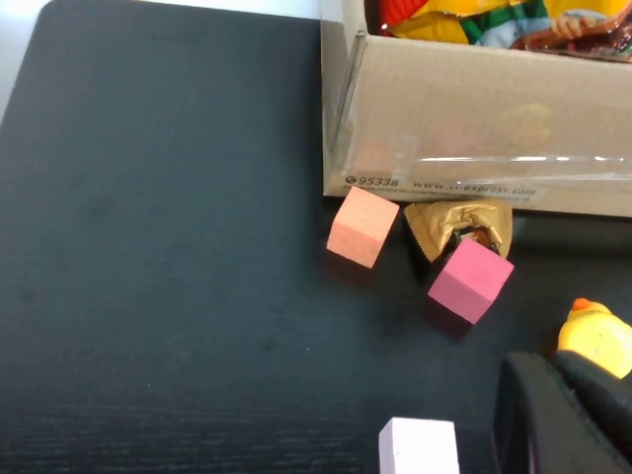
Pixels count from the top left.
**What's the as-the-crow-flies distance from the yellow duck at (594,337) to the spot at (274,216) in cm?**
24.5 cm

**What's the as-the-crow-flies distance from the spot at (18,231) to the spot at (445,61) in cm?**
31.7 cm

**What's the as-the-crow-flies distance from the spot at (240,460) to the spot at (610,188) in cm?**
33.7 cm

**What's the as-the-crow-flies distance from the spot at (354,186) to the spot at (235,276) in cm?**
11.9 cm

